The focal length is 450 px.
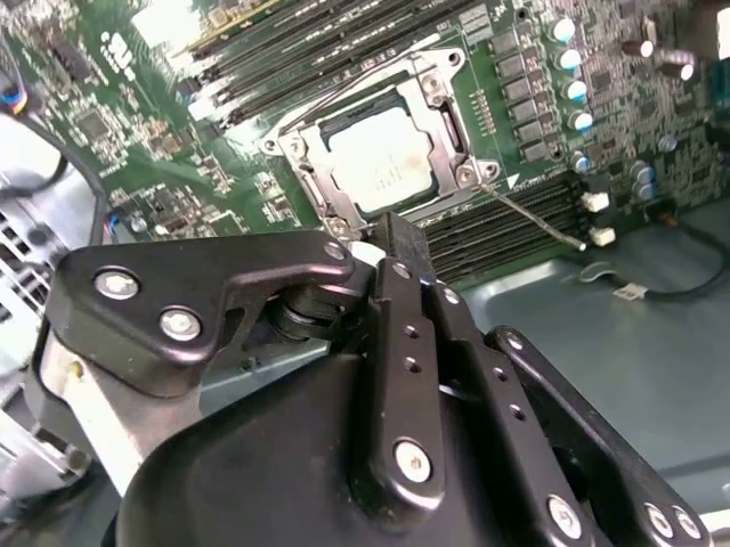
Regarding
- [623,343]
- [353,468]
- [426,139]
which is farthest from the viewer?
[426,139]

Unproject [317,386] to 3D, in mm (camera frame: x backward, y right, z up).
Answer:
(-77, -8, -20)

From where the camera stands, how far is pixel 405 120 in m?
0.206

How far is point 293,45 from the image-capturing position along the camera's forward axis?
19.5 centimetres

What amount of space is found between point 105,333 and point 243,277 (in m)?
0.028

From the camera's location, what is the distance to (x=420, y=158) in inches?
8.48

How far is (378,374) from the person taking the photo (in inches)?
3.03

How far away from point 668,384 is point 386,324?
0.447ft

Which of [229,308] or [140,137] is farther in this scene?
[140,137]

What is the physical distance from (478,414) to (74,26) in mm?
228

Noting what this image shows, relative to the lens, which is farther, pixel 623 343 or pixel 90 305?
pixel 623 343

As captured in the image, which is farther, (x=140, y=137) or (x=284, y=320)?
(x=140, y=137)

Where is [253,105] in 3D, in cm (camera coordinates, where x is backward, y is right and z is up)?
(-20.8, -5.0, 7.7)

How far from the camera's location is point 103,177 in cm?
23.2

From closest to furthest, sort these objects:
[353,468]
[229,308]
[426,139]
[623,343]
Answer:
[353,468]
[229,308]
[623,343]
[426,139]

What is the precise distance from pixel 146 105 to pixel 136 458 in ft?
0.644

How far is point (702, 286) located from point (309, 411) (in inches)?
7.56

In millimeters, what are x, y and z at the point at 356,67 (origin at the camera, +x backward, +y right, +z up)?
(-200, -3, 90)

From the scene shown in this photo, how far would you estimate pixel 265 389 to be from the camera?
74 millimetres

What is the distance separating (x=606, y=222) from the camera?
0.720 ft

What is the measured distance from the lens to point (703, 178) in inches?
8.79

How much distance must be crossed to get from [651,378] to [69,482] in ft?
0.927

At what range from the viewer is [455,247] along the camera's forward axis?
0.245 meters
